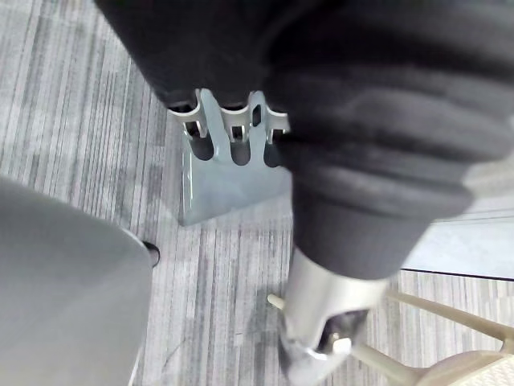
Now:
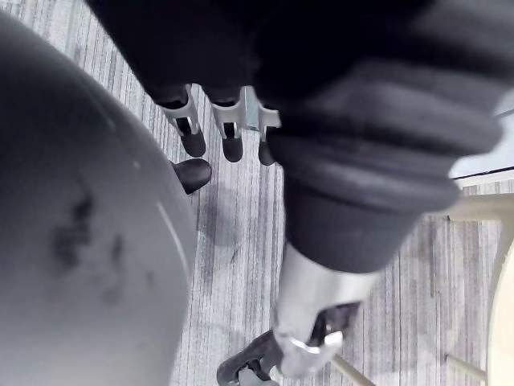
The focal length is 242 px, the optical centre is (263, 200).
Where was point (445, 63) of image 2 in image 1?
on the gripper
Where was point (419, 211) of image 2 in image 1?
on the gripper
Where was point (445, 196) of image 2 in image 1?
on the gripper
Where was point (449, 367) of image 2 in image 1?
out of view
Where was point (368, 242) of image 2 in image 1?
on the gripper
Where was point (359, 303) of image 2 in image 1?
on the gripper
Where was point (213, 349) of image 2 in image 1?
out of view
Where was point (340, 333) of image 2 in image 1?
on the gripper
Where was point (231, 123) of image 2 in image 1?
on the gripper
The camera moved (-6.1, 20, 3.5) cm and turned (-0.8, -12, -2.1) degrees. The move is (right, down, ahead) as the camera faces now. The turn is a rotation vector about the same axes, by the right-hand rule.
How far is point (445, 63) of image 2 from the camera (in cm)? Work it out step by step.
Same point in image 1: it moves with the camera, so can't triangulate
Depth ≈ 4.3 cm
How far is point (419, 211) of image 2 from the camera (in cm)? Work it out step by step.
Same point in image 1: it moves with the camera, so can't triangulate
Depth ≈ 6.4 cm
